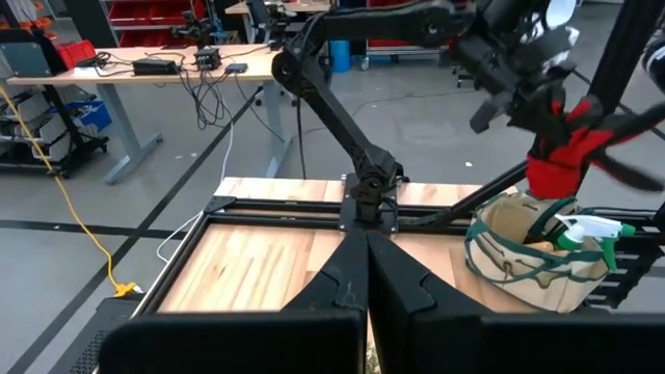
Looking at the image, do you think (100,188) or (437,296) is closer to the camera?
(437,296)

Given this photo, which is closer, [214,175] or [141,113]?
[214,175]

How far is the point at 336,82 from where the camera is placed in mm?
4102

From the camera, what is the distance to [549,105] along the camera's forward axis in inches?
16.81

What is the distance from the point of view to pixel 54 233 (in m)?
2.06

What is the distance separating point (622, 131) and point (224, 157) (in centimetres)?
266.5

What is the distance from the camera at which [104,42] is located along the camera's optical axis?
173.52 inches

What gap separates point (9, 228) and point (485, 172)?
125.46 inches

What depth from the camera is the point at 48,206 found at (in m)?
2.29

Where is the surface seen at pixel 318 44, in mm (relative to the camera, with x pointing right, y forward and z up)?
(-28, 555, 242)

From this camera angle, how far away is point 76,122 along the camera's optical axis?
2.74m

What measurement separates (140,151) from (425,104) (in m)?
2.69

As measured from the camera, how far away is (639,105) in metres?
2.95

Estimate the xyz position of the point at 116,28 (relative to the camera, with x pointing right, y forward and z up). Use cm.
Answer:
(-300.6, 457.7, 222.3)

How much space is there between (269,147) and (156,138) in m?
1.09

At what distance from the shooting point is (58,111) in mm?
2454

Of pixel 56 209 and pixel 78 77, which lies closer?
pixel 78 77

